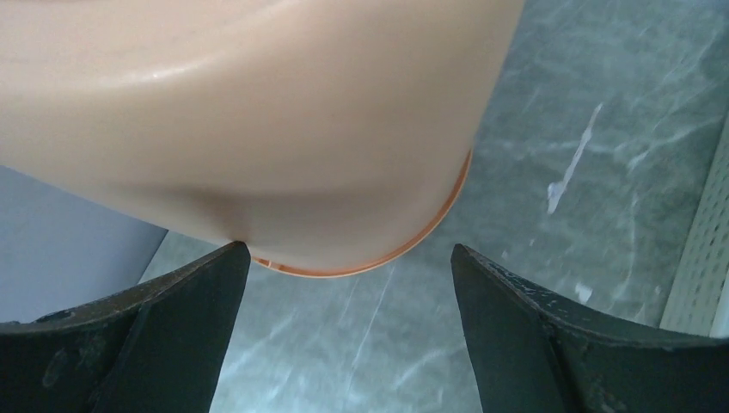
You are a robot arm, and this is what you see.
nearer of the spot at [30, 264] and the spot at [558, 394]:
The spot at [558, 394].
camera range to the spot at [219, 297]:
12.4 cm.
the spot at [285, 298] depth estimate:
29.9 cm.
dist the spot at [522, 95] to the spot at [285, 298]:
26.2 cm.
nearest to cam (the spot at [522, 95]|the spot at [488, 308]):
The spot at [488, 308].
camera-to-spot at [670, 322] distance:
25.5 cm.
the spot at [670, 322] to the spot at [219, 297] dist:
29.7 cm.
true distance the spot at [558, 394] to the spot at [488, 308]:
3.9 cm.
